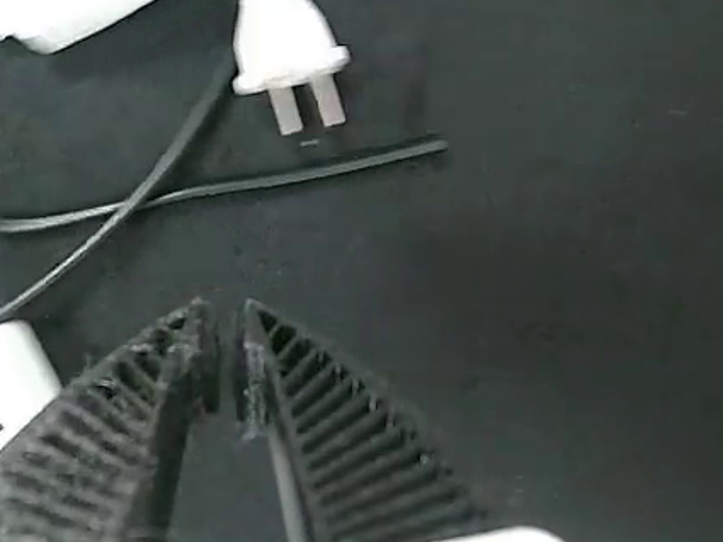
> In three-dimensional space, how far apart are the point at x=356, y=24 and the plug near x=283, y=43, in m? Number only.
0.026
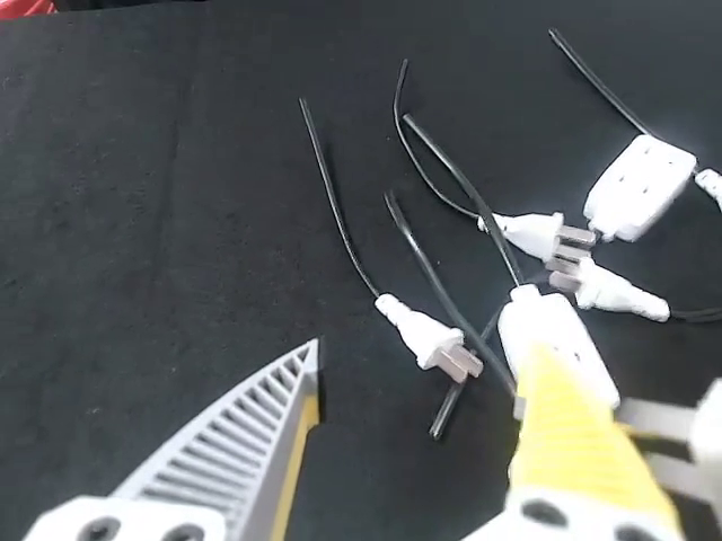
> In three-dimensional space, how far apart are the point at x=463, y=454 and the point at x=257, y=130, in m? Number only.
0.231
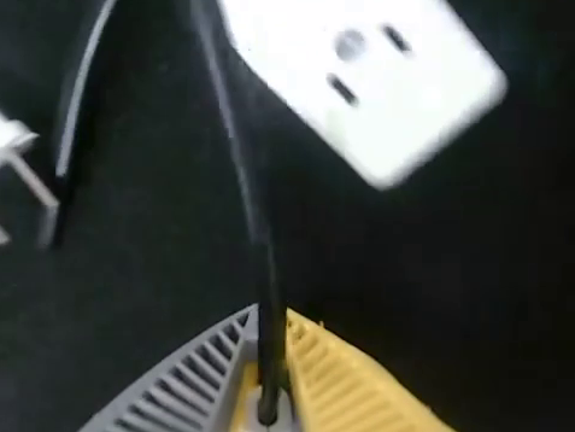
> In three-dimensional space, how far apart are the point at x=238, y=377 and the point at x=535, y=233, in m? Number only.
0.080
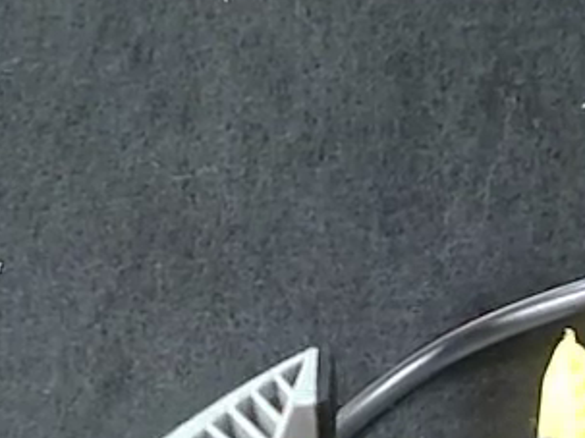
> In three-dimensional space, how far apart are the point at x=458, y=130 and the point at x=155, y=321, in m? Number only.
0.053
